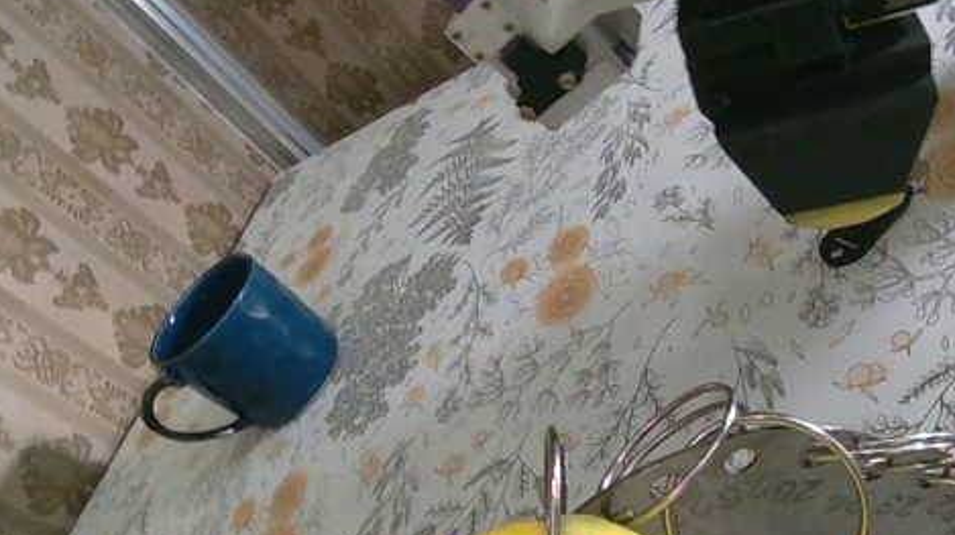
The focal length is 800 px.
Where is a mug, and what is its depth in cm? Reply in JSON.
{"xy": [239, 340], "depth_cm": 47.5}
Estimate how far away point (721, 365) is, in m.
0.336
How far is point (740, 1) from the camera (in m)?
0.206
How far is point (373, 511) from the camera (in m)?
0.409
